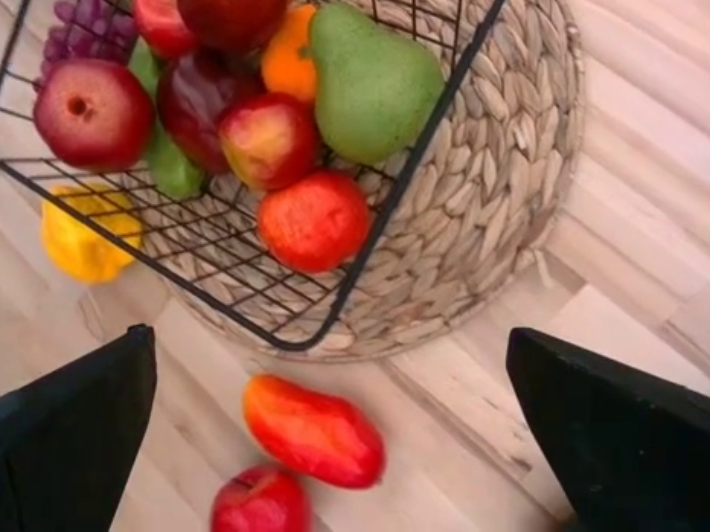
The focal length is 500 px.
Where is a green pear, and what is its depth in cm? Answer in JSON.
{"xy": [374, 78], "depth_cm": 27.2}
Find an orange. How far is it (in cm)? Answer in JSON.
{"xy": [293, 66], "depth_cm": 33.4}
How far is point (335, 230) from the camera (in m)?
0.315
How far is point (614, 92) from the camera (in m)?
0.331
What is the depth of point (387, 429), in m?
0.387
